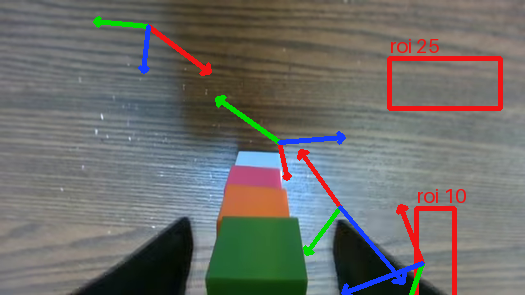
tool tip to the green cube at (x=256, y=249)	2.4cm
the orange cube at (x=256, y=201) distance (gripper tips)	1.2cm
